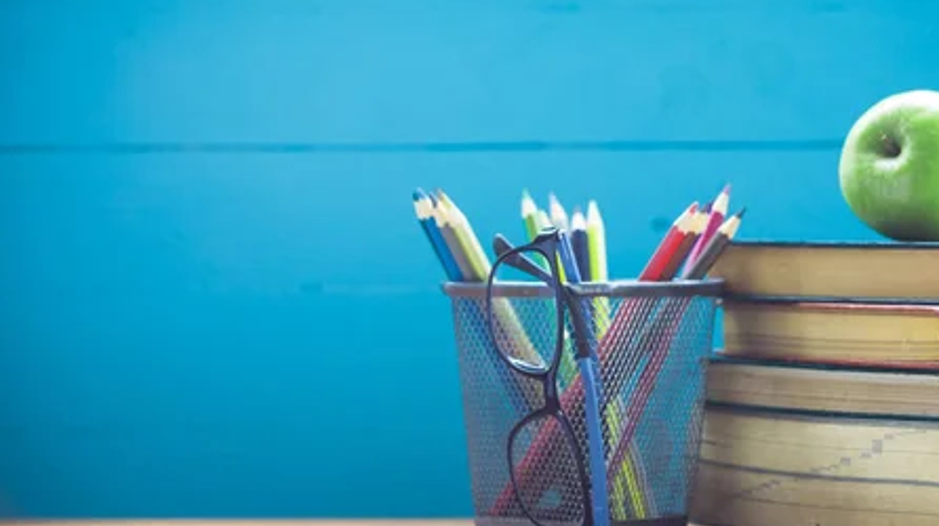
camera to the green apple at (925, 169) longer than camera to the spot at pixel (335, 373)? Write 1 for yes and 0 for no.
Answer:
0
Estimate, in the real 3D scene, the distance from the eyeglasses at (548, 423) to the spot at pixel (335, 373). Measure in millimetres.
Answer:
roughly 346 mm
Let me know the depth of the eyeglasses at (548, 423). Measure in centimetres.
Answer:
The camera is 99.0 cm from the eyeglasses at (548, 423).
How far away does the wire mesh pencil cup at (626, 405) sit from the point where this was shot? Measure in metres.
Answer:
About 0.996 m.
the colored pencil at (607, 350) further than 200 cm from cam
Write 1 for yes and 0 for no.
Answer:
0
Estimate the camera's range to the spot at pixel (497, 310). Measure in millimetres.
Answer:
1000 mm, roughly.
